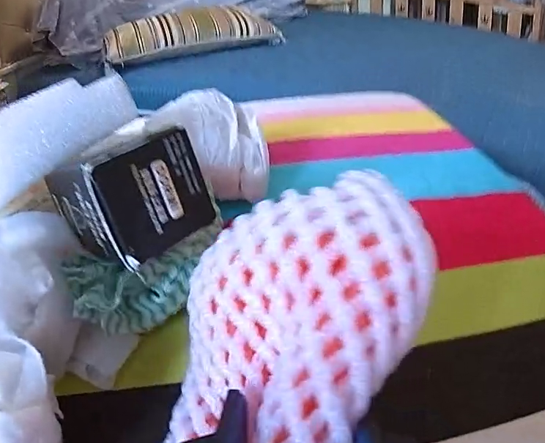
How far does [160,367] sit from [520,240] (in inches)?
7.96

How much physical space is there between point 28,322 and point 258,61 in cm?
114.4

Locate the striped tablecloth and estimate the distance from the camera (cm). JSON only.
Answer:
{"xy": [519, 280], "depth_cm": 20.2}

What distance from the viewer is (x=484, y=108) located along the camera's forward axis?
82.5 centimetres

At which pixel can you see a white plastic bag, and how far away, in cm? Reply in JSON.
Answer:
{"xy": [226, 141], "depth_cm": 25.3}

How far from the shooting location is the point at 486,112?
0.80 meters

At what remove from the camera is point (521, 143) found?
0.71 metres

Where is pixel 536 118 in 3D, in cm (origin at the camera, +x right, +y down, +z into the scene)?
(53.0, -23.0, 79.7)

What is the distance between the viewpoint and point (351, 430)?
97mm

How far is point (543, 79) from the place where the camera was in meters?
1.10

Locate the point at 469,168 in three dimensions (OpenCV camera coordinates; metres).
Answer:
(0.141, -0.042, 0.305)

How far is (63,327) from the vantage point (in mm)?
154

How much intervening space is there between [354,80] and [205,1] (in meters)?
1.08

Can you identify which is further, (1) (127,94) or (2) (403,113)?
(2) (403,113)

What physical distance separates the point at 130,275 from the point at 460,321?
0.461 ft

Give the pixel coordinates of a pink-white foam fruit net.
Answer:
(314,288)

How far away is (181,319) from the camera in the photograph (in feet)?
0.64

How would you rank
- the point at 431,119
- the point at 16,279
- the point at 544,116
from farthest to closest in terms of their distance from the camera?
the point at 544,116, the point at 431,119, the point at 16,279

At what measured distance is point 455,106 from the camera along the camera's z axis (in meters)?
0.83

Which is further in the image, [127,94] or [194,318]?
[127,94]
